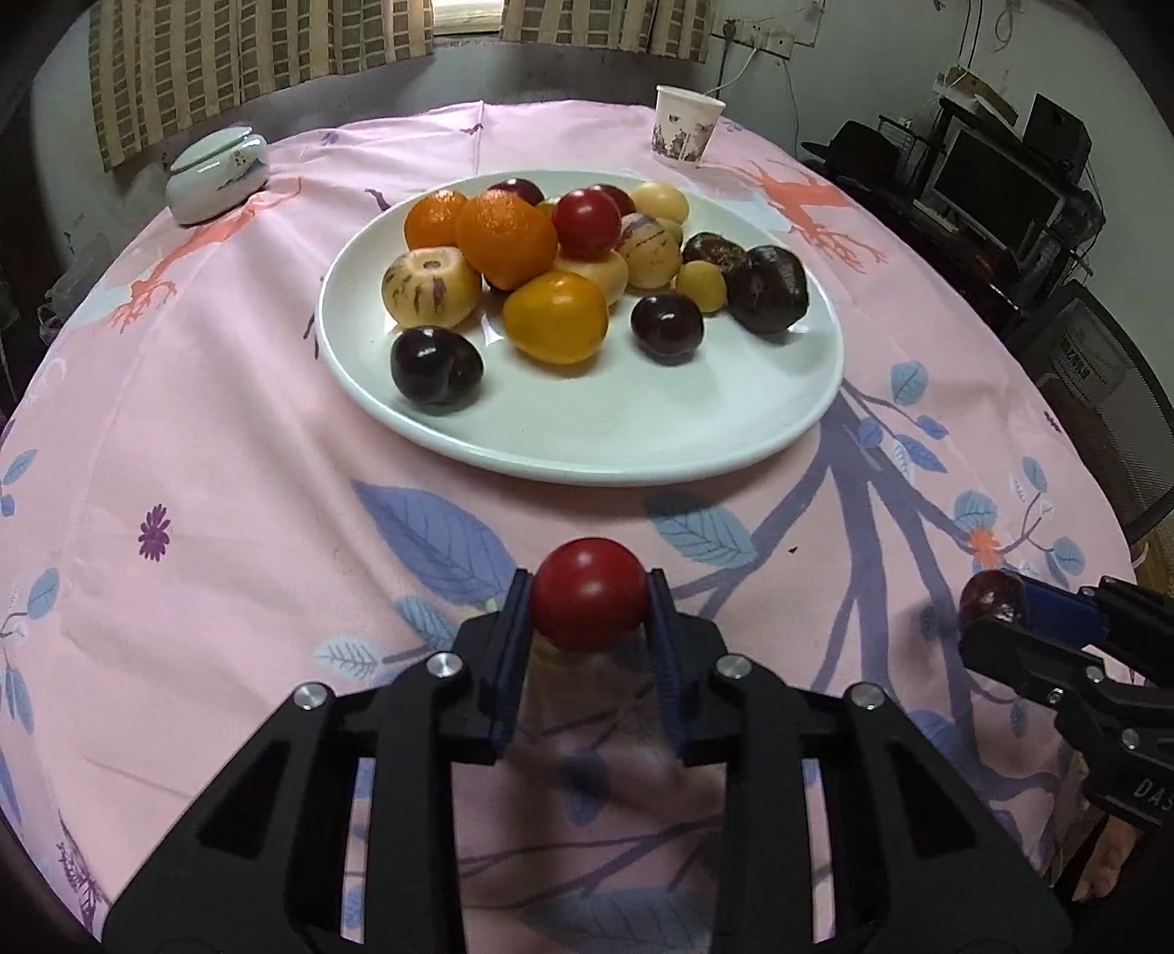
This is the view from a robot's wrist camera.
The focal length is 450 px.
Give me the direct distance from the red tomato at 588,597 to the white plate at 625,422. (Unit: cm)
8.8 cm
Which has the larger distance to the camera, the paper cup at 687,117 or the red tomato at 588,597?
The paper cup
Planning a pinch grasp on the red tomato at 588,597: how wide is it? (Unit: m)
0.029 m
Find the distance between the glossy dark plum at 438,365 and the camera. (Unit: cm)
14.7 cm
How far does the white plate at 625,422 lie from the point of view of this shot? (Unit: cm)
17.7 cm
